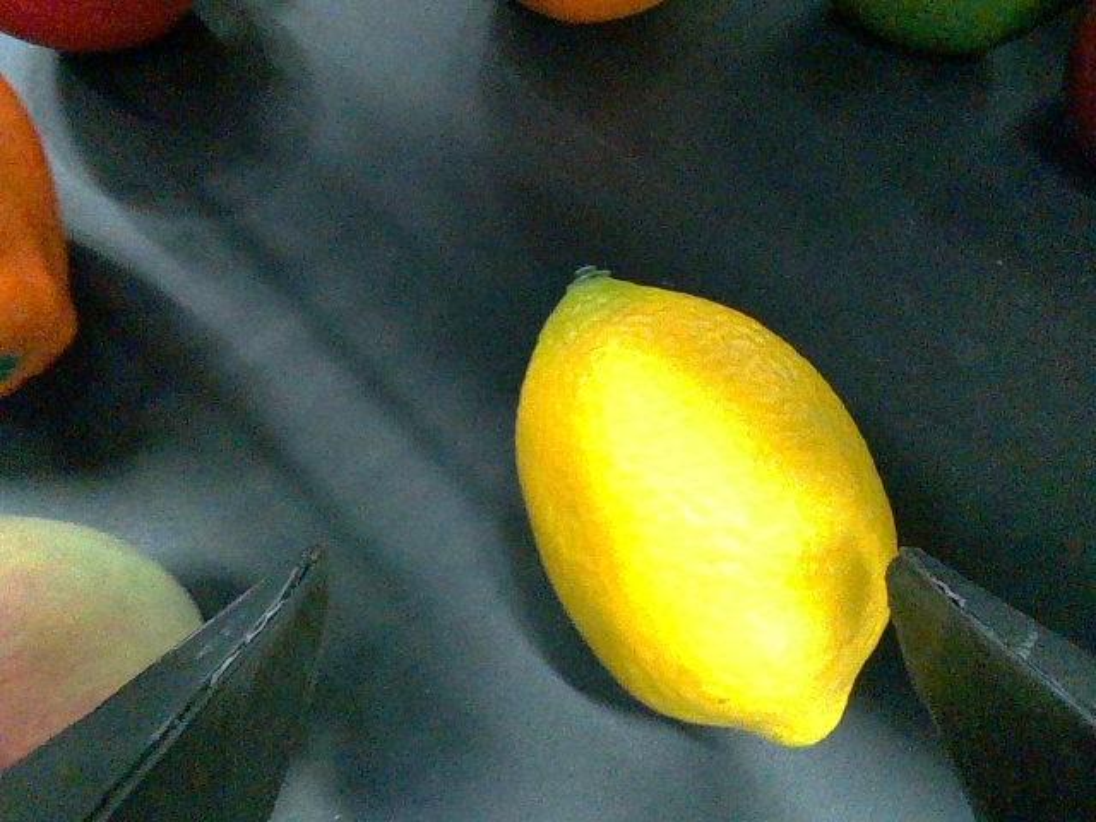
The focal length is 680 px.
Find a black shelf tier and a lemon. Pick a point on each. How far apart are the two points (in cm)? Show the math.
Black shelf tier: at (345, 343), depth: about 18.4 cm
Lemon: at (702, 504), depth: about 10.5 cm
Offset in the image plane: about 8.6 cm
Depth offset = 18.4 - 10.5 = 7.9 cm
Distance = sqrt(offset in the image plane^2 + depth offset^2) = sqrt(8.6^2 + 7.9^2) = 11.7 cm
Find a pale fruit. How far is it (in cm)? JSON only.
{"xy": [69, 636], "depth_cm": 10.4}
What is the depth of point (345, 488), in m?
0.169
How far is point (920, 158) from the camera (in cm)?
21.0
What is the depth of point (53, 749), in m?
0.062
